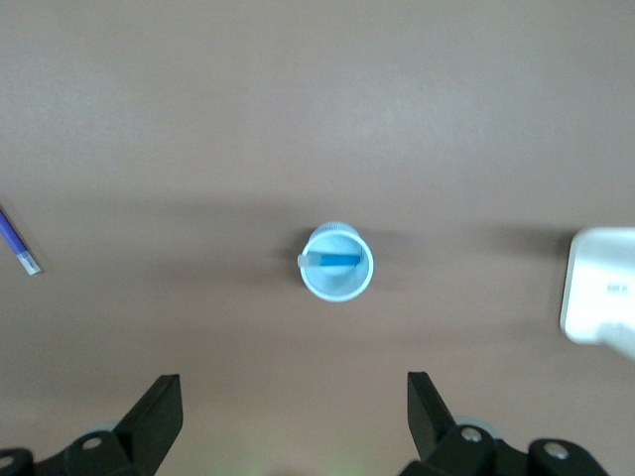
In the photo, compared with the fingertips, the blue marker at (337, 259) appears higher.
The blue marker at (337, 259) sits 0.547 m from the camera.
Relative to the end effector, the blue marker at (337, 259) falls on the right.
